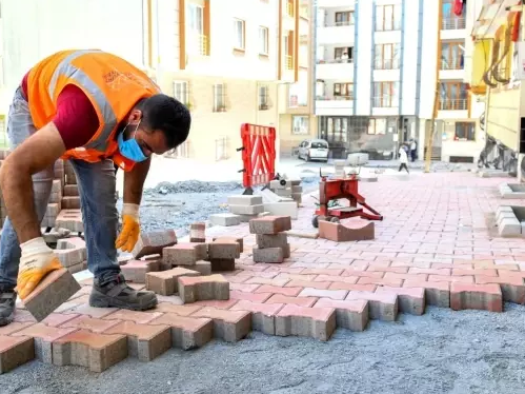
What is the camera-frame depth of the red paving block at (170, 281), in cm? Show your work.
Edges: (145, 283), (199, 274)
Actual size across the line of sight ≈ 33.6 cm
Size in pixels = √((199 - 145)² + (283 - 274)²) = 55 px
Focal length ≈ 640 px
Depth = focal length · actual size / size in pixels = 640 · 33.6 / 55 = 391.0 cm
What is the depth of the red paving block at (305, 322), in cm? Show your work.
Edges: (274, 320), (336, 324)
Actual size across the line of sight ≈ 31.5 cm
Size in pixels = √((336 - 274)² + (324 - 320)²) = 62 px
Depth = focal length · actual size / size in pixels = 640 · 31.5 / 62 = 325.2 cm
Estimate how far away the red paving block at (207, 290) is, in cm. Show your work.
Edges: (178, 290), (229, 286)
Actual size across the line of sight ≈ 29.8 cm
Size in pixels = √((229 - 178)² + (290 - 286)²) = 51 px
Depth = focal length · actual size / size in pixels = 640 · 29.8 / 51 = 374.0 cm
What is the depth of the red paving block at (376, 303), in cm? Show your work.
Edges: (346, 298), (398, 300)
Actual size across the line of sight ≈ 28.4 cm
Size in pixels = √((398 - 346)² + (300 - 298)²) = 52 px
Depth = focal length · actual size / size in pixels = 640 · 28.4 / 52 = 349.5 cm
